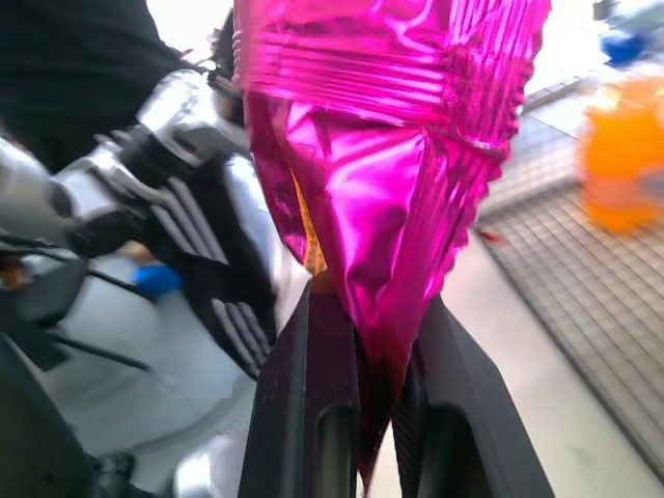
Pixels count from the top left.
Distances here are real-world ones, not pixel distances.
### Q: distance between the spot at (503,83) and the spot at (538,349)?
28.5 cm.

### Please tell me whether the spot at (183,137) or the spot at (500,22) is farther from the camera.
The spot at (183,137).

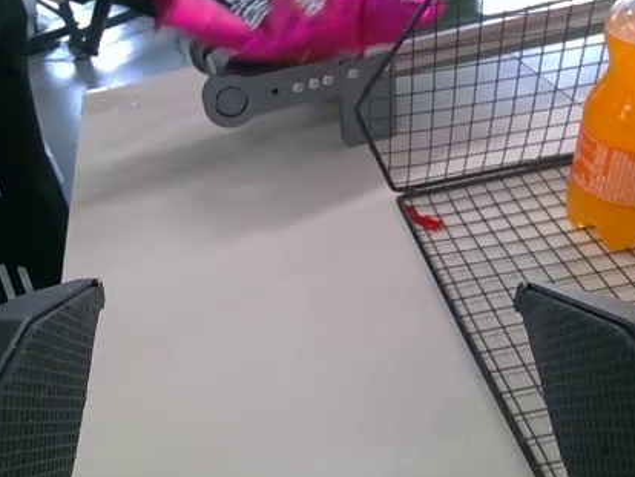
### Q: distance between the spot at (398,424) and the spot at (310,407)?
4.1 cm.

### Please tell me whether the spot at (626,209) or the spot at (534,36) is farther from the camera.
The spot at (534,36).

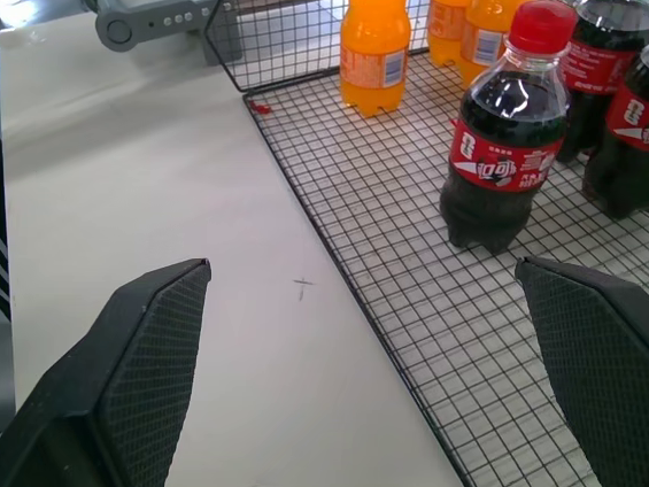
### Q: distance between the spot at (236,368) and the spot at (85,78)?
40.2 cm.

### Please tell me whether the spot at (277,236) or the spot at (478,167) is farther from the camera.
The spot at (277,236).

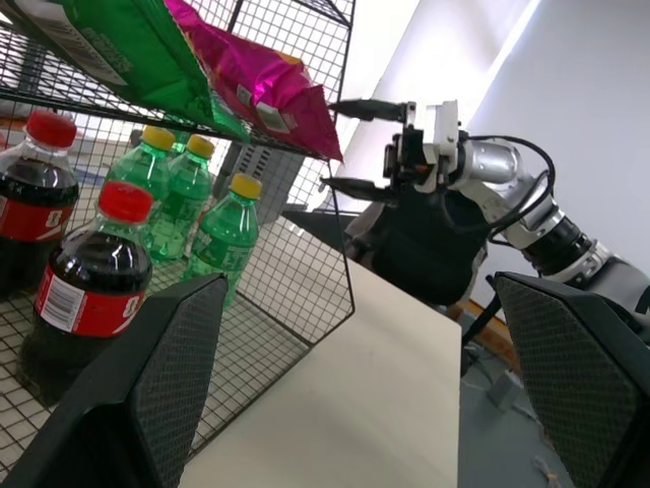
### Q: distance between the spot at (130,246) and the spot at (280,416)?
20.1 cm.

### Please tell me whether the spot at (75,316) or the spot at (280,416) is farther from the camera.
The spot at (280,416).

